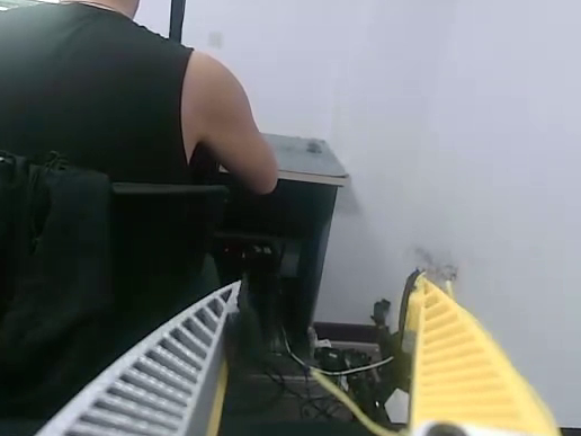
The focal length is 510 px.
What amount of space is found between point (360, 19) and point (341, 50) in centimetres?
11.6

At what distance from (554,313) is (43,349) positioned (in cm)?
92.5

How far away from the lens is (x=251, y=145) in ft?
2.802

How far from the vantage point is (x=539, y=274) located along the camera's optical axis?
108.8cm

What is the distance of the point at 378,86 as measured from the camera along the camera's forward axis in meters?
1.738

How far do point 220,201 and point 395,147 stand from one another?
1149 mm

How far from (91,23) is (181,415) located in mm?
755

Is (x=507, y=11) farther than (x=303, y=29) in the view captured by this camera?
No

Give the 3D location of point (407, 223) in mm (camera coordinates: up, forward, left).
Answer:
(-20, 1827, -418)

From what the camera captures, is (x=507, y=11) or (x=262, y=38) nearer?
(x=507, y=11)

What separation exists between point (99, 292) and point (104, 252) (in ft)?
0.161

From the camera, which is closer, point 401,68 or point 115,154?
point 115,154

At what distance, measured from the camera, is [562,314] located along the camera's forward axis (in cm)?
101.4

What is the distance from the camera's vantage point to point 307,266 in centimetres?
183.0

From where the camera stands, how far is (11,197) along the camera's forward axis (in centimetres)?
60.0

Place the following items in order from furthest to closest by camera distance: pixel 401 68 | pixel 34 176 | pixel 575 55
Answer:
1. pixel 401 68
2. pixel 575 55
3. pixel 34 176

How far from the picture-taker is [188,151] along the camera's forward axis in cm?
77.7

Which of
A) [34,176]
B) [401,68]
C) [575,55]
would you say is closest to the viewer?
[34,176]

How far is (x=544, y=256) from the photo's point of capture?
1.075 m

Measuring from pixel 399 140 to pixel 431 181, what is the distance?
210 millimetres

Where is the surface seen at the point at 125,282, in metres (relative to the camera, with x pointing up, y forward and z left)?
(-0.086, 0.701, 0.223)

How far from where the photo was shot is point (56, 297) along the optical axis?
0.636m

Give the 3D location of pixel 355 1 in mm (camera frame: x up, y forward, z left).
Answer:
(722, 1682, -216)
